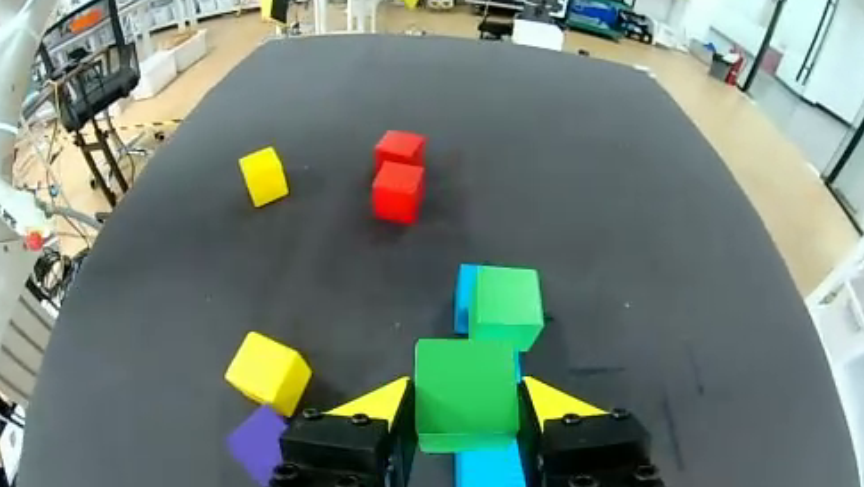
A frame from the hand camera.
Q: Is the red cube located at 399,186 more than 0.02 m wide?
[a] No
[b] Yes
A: b
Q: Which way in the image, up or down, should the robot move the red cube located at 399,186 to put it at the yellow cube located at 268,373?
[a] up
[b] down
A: b
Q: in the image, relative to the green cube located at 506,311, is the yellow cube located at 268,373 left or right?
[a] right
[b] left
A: b
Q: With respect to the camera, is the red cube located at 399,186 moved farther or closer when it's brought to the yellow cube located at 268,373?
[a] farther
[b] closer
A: b
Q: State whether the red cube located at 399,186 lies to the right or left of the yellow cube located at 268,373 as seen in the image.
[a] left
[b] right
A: b
